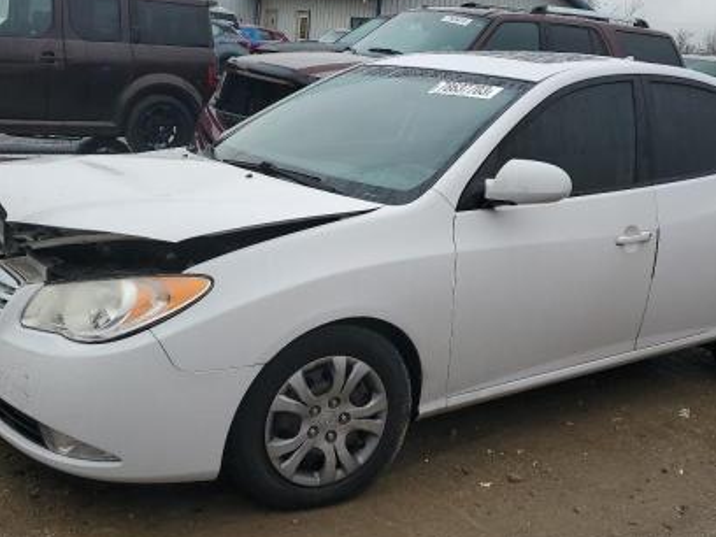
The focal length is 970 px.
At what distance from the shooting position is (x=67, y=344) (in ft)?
10.1

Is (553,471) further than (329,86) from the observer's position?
No

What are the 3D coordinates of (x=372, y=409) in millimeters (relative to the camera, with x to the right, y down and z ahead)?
(55, 512, 3504)

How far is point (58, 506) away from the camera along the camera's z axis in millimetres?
3403

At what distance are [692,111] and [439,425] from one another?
2005 millimetres

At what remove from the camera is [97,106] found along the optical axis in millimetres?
10280

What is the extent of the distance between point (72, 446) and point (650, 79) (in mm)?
3109

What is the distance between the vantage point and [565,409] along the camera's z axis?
4.71m

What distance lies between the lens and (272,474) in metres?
3.36

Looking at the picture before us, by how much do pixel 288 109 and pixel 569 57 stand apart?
4.59ft

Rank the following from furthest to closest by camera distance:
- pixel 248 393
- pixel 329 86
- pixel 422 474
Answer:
pixel 329 86 → pixel 422 474 → pixel 248 393

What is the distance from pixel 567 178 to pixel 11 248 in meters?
2.07

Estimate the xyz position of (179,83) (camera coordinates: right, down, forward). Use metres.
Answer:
(-1.92, -2.00, 10.58)

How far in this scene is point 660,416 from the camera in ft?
15.6

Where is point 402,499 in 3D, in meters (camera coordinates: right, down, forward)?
(0.17, 0.88, 3.67)

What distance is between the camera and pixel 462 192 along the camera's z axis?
3.74 m

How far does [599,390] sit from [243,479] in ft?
7.73

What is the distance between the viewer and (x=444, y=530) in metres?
3.47

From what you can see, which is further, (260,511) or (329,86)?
(329,86)

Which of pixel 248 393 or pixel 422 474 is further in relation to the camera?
pixel 422 474

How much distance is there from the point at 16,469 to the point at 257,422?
3.35ft

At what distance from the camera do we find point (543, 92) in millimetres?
4125

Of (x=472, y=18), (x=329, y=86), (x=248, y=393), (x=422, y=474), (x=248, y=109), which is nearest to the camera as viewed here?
(x=248, y=393)
